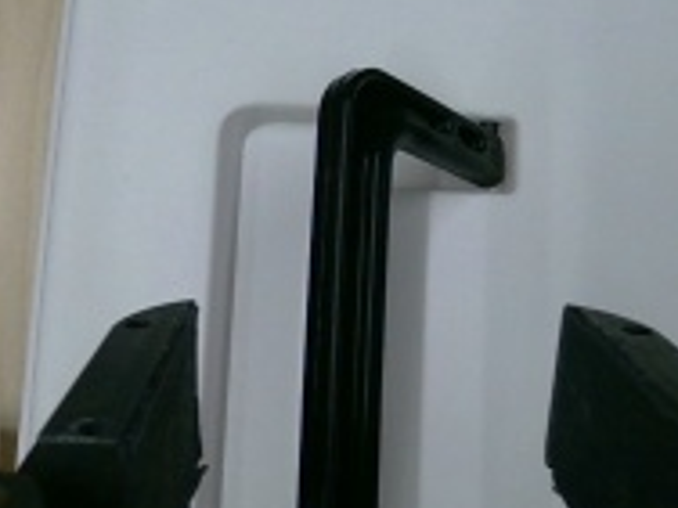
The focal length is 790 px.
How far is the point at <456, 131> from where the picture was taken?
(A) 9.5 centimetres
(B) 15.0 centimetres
B
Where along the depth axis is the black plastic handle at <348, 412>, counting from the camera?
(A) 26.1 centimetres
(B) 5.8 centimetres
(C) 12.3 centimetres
C
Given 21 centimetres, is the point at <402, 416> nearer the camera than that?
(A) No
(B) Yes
B
